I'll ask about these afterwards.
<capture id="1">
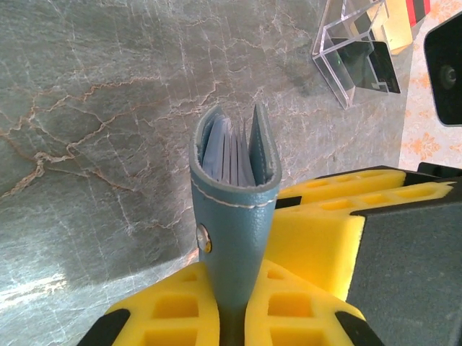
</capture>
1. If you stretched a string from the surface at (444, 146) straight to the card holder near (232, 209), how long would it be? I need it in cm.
69.5 cm
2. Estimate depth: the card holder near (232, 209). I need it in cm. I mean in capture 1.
5.4 cm
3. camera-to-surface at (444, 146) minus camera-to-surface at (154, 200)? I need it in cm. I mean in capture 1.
42.5 cm
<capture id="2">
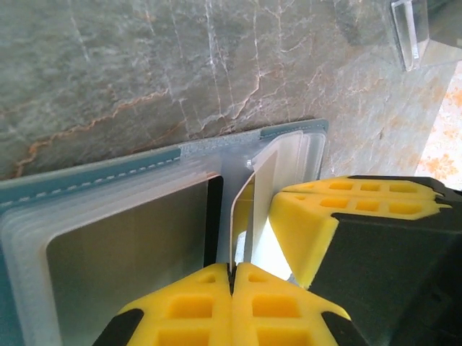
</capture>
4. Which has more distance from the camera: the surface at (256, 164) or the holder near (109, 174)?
the surface at (256, 164)
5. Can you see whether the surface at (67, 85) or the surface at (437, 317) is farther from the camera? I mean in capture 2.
the surface at (437, 317)
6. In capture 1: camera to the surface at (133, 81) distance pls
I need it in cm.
13.8 cm
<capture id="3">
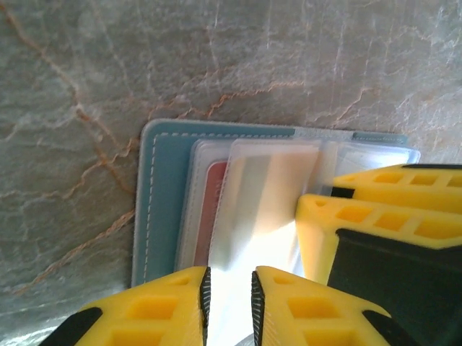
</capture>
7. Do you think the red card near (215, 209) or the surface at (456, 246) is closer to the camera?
the surface at (456, 246)
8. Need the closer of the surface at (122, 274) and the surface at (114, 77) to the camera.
the surface at (114, 77)
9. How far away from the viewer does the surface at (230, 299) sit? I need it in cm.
11.7 cm
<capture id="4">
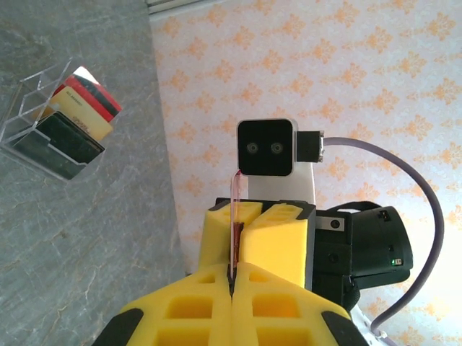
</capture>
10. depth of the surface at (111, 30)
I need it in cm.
52.9 cm
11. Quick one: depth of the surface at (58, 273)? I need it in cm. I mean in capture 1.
12.3 cm
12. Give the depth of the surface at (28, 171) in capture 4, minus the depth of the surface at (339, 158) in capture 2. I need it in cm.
12.6 cm
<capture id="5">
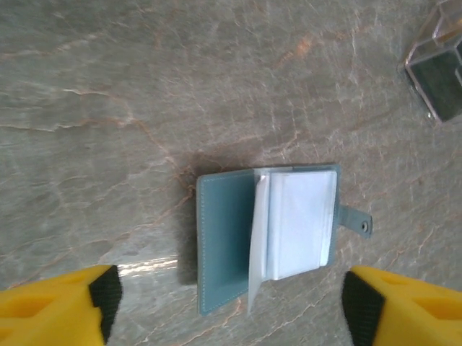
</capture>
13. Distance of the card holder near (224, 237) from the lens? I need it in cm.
21.6 cm
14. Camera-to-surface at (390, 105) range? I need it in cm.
30.2 cm
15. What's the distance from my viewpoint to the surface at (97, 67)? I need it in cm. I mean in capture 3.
6.5 cm
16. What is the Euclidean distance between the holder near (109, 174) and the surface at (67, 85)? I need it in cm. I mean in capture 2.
2.3 cm
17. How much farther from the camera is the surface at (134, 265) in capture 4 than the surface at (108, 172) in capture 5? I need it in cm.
32.5 cm
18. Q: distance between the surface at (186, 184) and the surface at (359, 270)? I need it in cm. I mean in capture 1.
11.2 cm
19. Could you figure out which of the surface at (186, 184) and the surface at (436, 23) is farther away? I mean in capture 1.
the surface at (436, 23)
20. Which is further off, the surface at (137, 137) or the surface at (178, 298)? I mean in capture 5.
the surface at (178, 298)
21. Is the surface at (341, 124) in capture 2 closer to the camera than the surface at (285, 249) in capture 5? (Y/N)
Y
